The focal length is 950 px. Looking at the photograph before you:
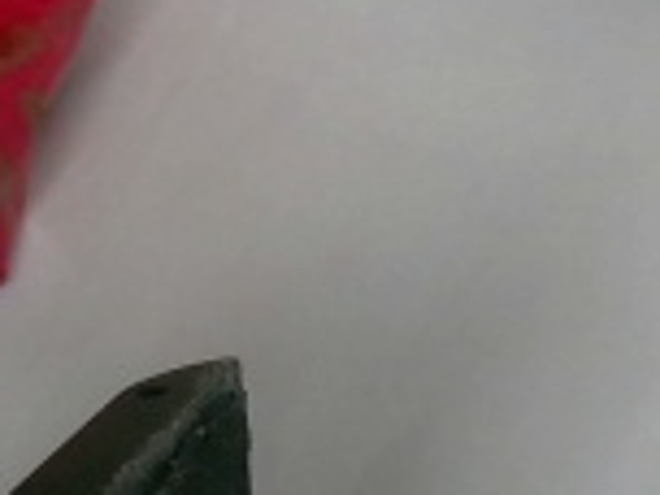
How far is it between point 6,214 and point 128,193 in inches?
0.74

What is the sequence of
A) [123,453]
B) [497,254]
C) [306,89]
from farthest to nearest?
[306,89] → [497,254] → [123,453]

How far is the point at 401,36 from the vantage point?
16.8 cm

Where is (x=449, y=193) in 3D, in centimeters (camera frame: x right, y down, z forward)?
(1.9, -0.8, 14.7)

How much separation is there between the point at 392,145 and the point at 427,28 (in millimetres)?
28

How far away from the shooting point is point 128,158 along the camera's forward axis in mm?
156

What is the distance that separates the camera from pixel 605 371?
0.417ft

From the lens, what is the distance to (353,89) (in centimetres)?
16.2

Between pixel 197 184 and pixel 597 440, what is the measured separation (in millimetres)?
72

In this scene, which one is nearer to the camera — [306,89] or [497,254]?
[497,254]

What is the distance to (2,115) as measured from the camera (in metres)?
0.131

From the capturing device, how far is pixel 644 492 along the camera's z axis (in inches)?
4.57

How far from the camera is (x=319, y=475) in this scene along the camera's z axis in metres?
0.123

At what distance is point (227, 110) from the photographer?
160 mm

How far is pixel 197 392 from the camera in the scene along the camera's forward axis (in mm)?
89

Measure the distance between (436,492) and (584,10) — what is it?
9.5 cm

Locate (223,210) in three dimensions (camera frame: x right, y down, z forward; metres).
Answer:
(-0.015, -0.005, 0.149)

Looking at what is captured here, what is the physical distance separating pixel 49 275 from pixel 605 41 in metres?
0.098

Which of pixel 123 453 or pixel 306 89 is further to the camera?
pixel 306 89

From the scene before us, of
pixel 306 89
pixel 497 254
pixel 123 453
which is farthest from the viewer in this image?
pixel 306 89

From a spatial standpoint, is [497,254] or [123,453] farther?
[497,254]

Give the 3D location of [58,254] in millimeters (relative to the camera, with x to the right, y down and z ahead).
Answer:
(-38, 1, 146)
